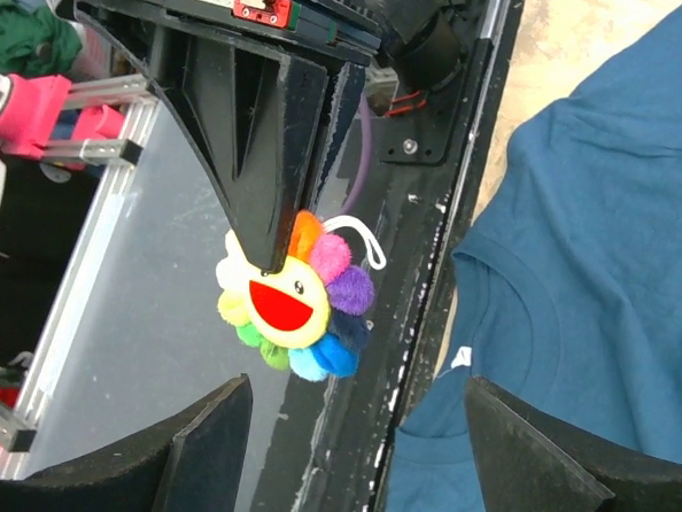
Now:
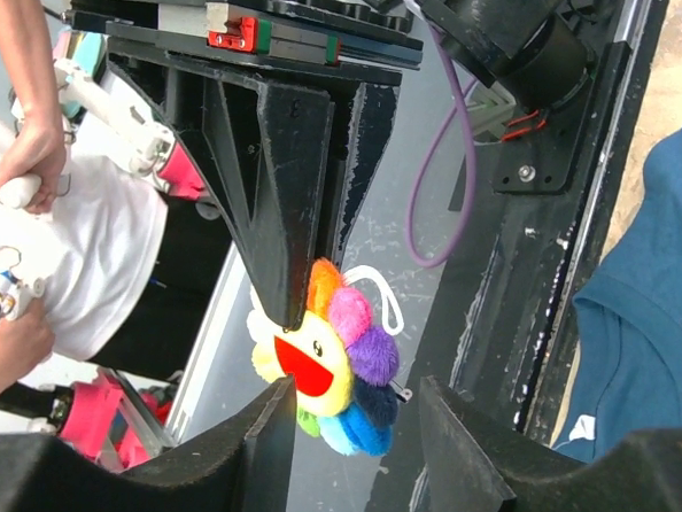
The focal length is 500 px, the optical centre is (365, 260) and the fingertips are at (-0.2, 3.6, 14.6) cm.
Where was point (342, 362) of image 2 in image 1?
[323, 297]
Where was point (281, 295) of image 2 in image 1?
[269, 241]
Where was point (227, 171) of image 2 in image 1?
[211, 129]
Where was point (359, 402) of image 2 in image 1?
[337, 330]
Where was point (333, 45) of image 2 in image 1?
[333, 28]
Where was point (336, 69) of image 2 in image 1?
[334, 49]
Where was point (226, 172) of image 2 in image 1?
[210, 130]
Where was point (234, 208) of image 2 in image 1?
[218, 163]
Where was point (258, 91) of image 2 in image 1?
[281, 61]
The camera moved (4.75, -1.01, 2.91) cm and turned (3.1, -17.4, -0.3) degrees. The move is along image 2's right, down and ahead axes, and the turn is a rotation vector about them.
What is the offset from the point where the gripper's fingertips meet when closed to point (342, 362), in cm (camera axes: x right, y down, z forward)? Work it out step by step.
Same point in image 1: (323, 297)
Lens distortion: small
Without the rotation = (323, 297) rotated by (-3.1, 17.4, 0.3) degrees = (477, 326)
Disparity in x = 477 − 342 = 135 px
Pixels from centre = 477 − 365 = 112 px
Depth = (focal length × move right − pixels from centre × move ahead) / disparity = (500 × 4.75 − 112 × 2.91) / 135 = (2375 − 325.92) / 135 = 2049.08 / 135 = 15.2 cm
Right of the camera = (x − centre x) × depth / focal length = (342 − 365) × 15.2 / 500 = -0.7 cm
Down from the camera = (y − centre y) × depth / focal length = (362 − 260) × 15.2 / 500 = 3.1 cm
From the fingertips = (right, down, depth) − fingertips = (-0.7, 3.1, 15.2) − (-0.2, 3.6, 14.6) = (-0.5, -0.5, 0.6) cm
Between the fingers? maybe
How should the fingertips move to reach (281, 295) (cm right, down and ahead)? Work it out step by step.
Same point in image 1: (269, 241)
Lens distortion: small
Without the rotation = (269, 241) rotated by (-3.1, 17.4, 0.3) degrees = (422, 268)
Disparity in x = 422 − 281 = 141 px
Pixels from centre = 422 − 365 = 57 px
Depth = (focal length × move right − pixels from centre × move ahead) / disparity = (500 × 4.75 − 57 × 2.91) / 141 = (2375 − 165.87) / 141 = 2209.13 / 141 = 15.7 cm
Right of the camera = (x − centre x) × depth / focal length = (281 − 365) × 15.7 / 500 = -2.6 cm
Down from the camera = (y − centre y) × depth / focal length = (295 − 260) × 15.7 / 500 = 1.1 cm
From the fingertips = (right, down, depth) − fingertips = (-2.6, 1.1, 15.7) − (-0.2, 3.6, 14.6) = (-2.4, -2.5, 1.1) cm
Between the fingers? no
